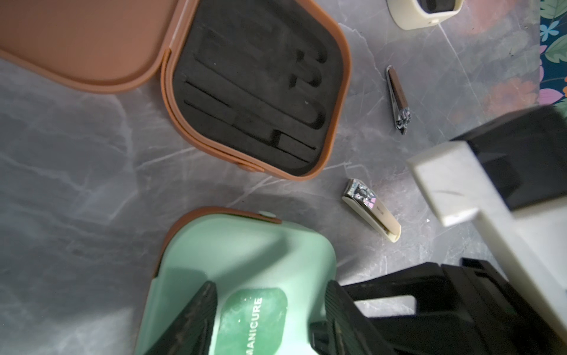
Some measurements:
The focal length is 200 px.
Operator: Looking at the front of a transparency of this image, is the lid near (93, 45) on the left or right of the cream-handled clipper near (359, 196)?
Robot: Left.
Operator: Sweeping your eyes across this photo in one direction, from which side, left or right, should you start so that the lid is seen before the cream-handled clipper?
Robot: Left.
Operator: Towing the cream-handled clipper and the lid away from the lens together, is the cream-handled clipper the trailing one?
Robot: No.
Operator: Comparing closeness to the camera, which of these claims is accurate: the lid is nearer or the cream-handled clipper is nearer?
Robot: The lid is nearer.
